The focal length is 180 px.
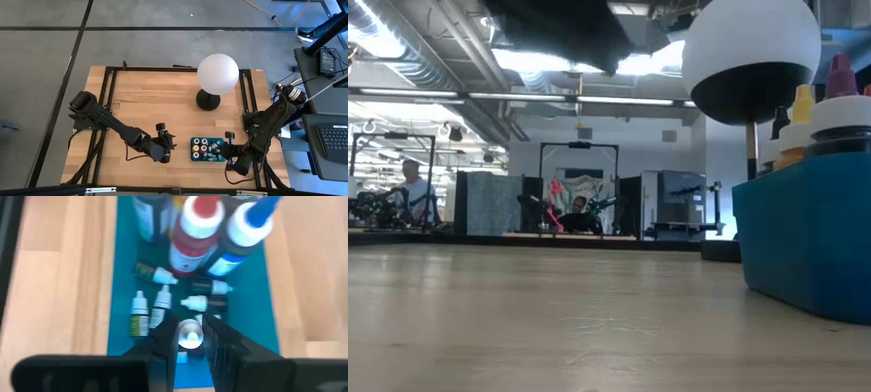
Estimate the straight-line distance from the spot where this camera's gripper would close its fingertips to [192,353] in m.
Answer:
0.07

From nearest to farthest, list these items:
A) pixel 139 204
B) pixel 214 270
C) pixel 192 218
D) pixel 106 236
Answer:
1. pixel 192 218
2. pixel 139 204
3. pixel 214 270
4. pixel 106 236

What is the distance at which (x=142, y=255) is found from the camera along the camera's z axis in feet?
0.67

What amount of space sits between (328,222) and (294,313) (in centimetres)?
15.0

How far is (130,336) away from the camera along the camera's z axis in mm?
173

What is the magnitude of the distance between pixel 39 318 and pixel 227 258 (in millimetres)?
200

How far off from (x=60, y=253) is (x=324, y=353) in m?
0.33

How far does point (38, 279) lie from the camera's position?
193 millimetres

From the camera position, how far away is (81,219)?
0.701 feet

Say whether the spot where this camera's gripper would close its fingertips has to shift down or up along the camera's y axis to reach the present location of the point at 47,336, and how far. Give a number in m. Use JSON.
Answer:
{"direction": "down", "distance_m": 0.027}

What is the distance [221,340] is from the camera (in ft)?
0.24

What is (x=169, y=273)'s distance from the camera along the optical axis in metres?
0.19

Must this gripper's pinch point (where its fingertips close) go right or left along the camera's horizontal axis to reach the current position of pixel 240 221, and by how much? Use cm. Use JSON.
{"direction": "right", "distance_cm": 3.6}

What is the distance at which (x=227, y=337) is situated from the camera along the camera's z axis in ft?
0.24

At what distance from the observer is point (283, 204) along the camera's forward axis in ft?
0.81

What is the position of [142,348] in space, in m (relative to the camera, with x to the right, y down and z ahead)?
(-0.011, 0.020, 0.064)

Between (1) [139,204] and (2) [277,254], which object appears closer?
(1) [139,204]

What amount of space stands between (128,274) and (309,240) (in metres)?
0.24

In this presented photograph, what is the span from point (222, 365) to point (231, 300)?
133 mm

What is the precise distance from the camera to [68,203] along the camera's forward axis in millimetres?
217

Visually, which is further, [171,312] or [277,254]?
[277,254]

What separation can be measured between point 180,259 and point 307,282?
0.17 metres

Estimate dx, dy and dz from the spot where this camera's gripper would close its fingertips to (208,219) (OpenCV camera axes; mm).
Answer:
(13, -67, 7)

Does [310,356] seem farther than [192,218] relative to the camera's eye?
Yes

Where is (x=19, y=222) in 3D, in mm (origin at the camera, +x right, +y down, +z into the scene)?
(-183, -84, 207)

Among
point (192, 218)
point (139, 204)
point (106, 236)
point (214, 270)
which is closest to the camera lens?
point (192, 218)

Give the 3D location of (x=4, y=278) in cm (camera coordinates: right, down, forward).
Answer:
(-18.6, -1.5, 19.0)
